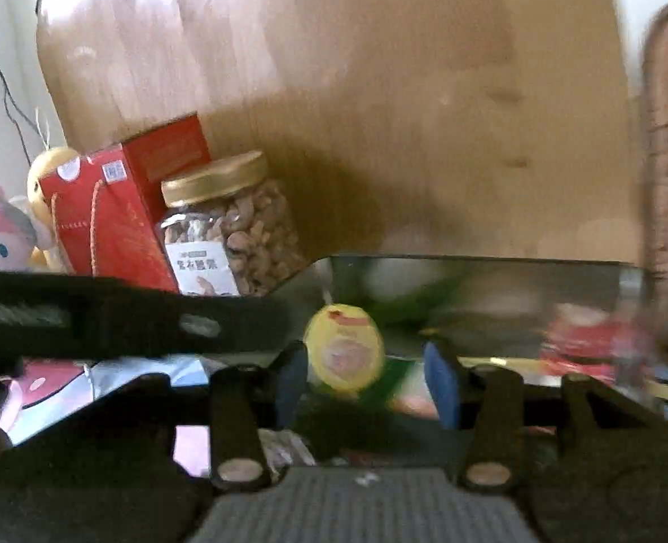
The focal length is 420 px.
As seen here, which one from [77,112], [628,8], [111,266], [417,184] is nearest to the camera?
[628,8]

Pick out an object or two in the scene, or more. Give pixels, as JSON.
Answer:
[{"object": "round yellow snack cup", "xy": [345, 347]}, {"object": "yellow plush", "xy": [47, 165]}]

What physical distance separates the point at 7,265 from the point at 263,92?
356 millimetres

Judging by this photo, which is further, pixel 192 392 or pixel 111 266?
pixel 111 266

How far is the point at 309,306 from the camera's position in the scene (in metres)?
0.268

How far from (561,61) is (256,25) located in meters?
0.265

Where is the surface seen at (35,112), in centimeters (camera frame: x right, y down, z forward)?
(-54.3, -27.2, 57.5)

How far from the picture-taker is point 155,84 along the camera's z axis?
42.5 cm

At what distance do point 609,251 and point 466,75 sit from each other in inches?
7.20

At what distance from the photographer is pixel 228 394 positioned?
8.8cm

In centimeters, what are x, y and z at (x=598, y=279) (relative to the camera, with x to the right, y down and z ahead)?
(13.7, 0.6, 18.7)

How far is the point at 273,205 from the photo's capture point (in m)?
0.327

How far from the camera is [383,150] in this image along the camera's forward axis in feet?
1.138

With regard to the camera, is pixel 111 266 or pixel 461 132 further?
pixel 111 266

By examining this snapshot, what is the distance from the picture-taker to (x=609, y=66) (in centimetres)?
22.7

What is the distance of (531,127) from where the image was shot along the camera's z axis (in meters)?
0.281

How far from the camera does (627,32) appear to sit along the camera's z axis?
0.680 feet

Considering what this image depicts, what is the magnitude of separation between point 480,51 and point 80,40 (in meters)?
0.526
